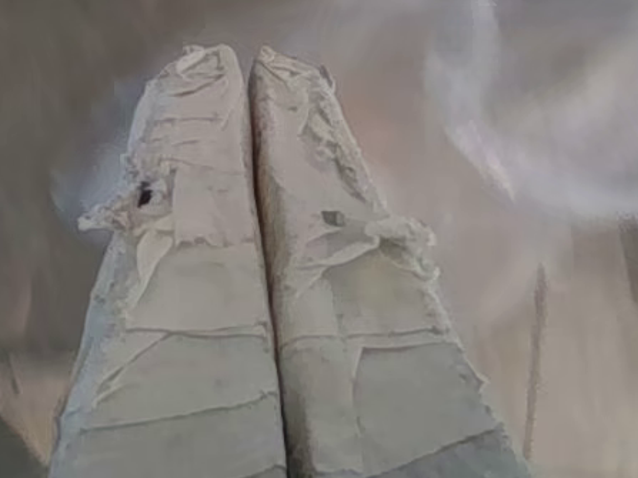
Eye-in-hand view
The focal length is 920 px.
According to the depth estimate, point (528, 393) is 0.717m from the camera.
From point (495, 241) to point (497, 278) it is 0.027m.
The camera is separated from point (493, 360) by 0.717m.
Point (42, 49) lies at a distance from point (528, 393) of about 0.434m.
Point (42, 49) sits 0.650m from the camera.
